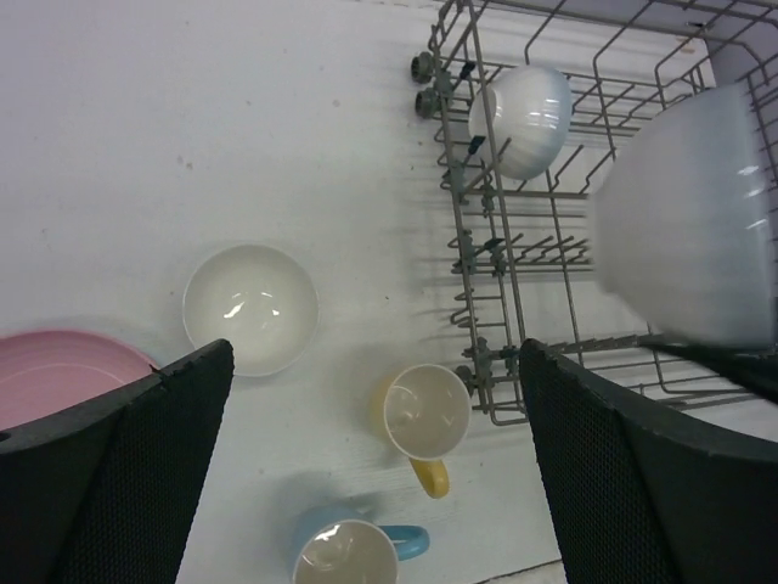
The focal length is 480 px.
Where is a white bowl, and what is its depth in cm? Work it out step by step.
Pixel: (249, 297)
Endpoints: (197, 271), (307, 345)
Apparent size = √((307 − 197)² + (345 − 271)²) = 133 px
Physical size ≈ 12.3 cm
Depth = focal length × physical size / apparent size = 480 × 12.3 / 133 = 44.4 cm
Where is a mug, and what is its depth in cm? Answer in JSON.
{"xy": [419, 408], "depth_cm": 50.0}
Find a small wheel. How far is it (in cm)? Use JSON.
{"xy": [422, 67], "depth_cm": 55.4}
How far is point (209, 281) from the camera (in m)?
0.458
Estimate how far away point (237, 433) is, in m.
0.446
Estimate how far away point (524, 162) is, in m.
0.474
